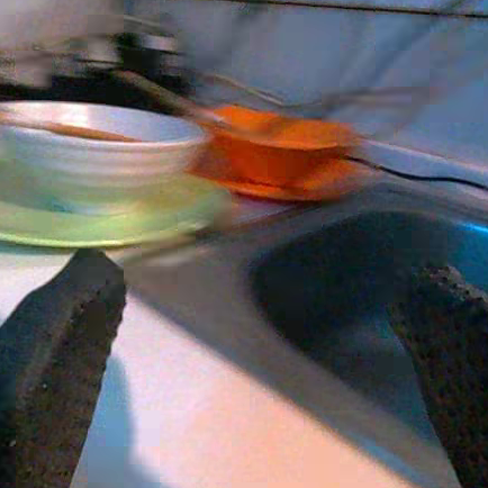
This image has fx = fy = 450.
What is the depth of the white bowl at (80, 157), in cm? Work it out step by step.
Actual size ≈ 12.8 cm
Endpoints: (0, 150), (187, 167)
Apparent size = √((187 - 0)² + (167 - 150)²) = 188 px
Depth = focal length · actual size / apparent size = 450 · 12.8 / 188 = 30.6 cm
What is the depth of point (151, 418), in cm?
18.0
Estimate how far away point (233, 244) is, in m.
0.341
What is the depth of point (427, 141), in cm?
57.5
